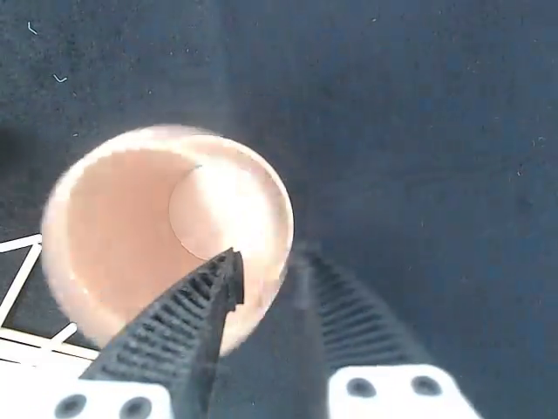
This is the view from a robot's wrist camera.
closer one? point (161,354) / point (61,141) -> Point (161,354).
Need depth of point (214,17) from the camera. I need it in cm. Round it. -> Approximately 26 cm.
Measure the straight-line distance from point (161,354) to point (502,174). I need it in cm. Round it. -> Straight line: 27 cm.
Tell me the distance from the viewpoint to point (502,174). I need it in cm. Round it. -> Estimated at 28 cm.
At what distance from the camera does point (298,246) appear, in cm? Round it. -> Looks like 27 cm.
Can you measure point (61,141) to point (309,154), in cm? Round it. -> They're about 16 cm apart.
